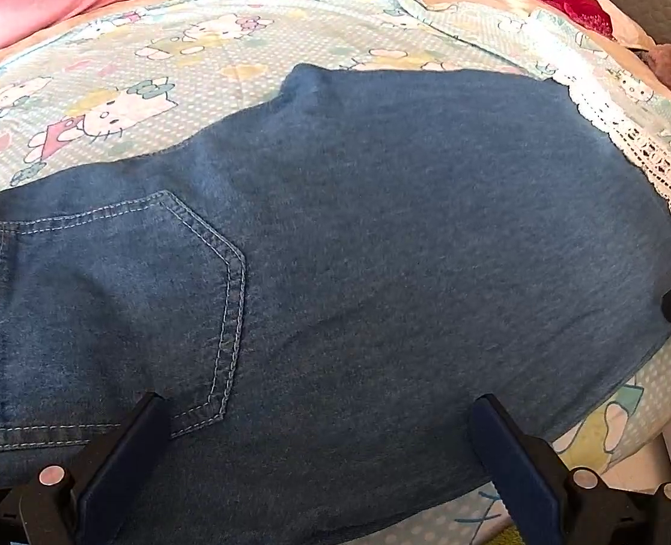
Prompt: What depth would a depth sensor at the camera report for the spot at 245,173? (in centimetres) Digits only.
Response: 15.7

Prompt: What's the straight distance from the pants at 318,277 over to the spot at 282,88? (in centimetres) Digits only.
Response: 13.7

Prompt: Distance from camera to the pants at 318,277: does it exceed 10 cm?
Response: Yes

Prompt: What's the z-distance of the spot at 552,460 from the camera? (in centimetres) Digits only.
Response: 6.9

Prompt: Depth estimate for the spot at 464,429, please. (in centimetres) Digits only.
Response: 10.7

